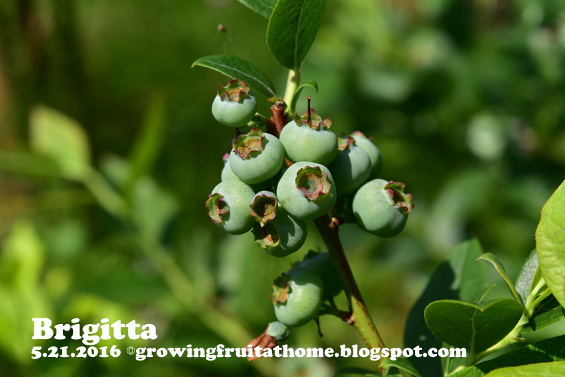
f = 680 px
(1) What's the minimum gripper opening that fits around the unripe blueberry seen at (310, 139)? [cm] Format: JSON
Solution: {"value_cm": 1.2}
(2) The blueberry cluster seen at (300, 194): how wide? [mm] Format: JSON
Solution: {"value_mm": 37}
